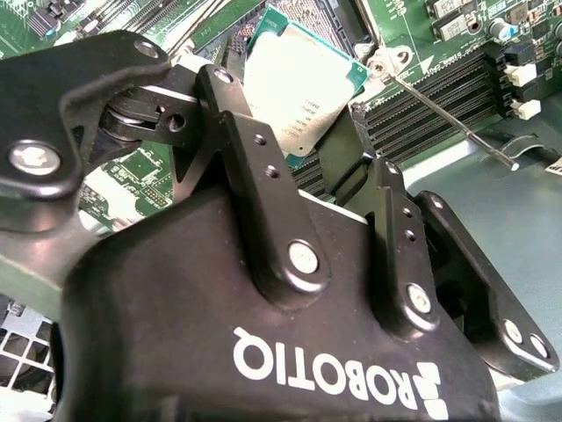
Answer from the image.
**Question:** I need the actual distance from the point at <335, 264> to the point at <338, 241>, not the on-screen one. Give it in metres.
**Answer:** Going straight from the point at <335, 264> to the point at <338, 241> covers 0.008 m.

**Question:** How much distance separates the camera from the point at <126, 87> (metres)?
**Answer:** The point at <126, 87> has a depth from the camera of 0.096 m.

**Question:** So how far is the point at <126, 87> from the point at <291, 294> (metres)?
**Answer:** The actual distance between the point at <126, 87> and the point at <291, 294> is close to 0.074 m.

